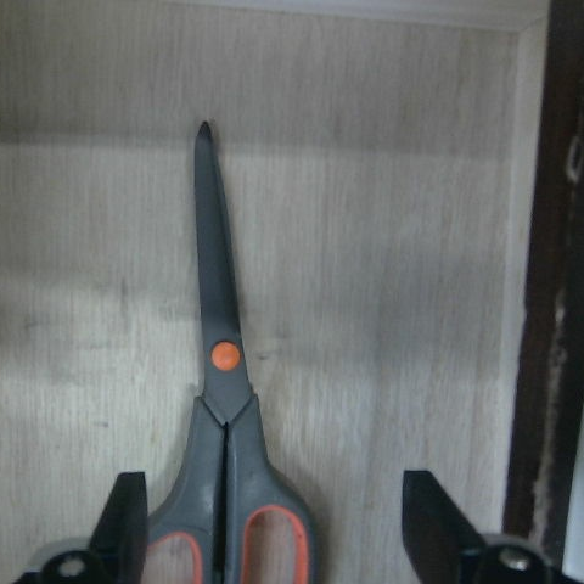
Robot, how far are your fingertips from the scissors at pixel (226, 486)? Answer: 46 millimetres
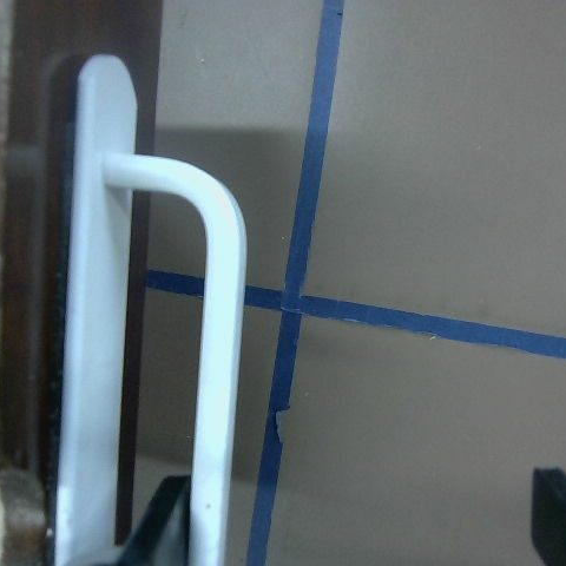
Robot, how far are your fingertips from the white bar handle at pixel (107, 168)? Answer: 111 millimetres
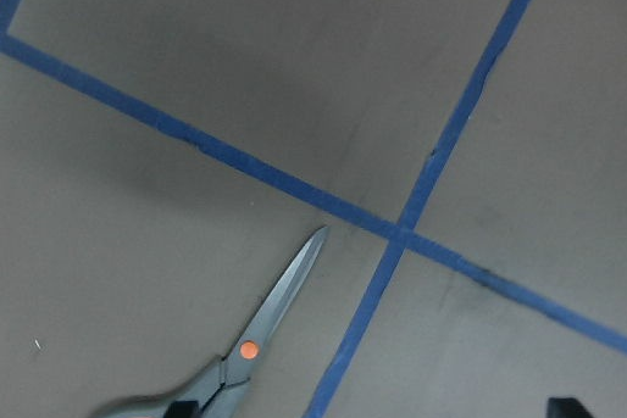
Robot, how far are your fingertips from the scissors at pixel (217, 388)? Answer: 181 millimetres
